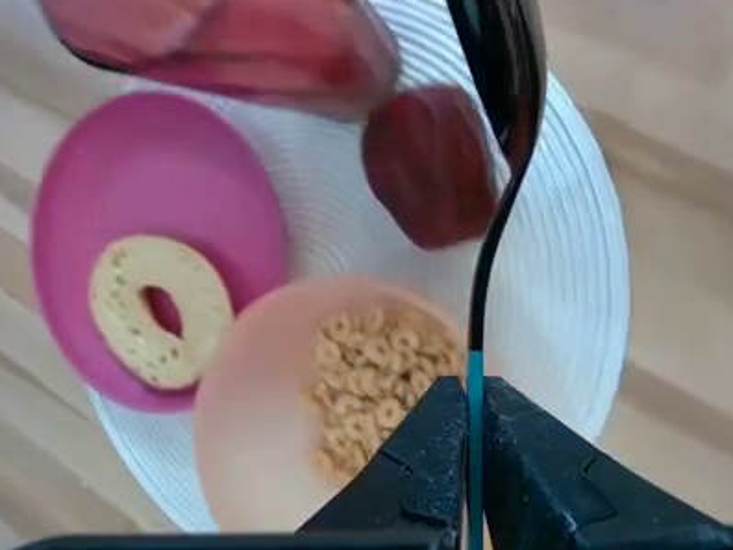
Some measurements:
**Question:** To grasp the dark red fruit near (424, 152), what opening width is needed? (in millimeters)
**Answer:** About 57 mm, judging by the image.

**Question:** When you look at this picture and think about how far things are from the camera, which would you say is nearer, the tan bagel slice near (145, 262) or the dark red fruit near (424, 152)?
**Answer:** The dark red fruit is closer to the camera.

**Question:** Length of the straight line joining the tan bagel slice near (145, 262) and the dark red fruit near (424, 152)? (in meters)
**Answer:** Looks like 0.217 m.

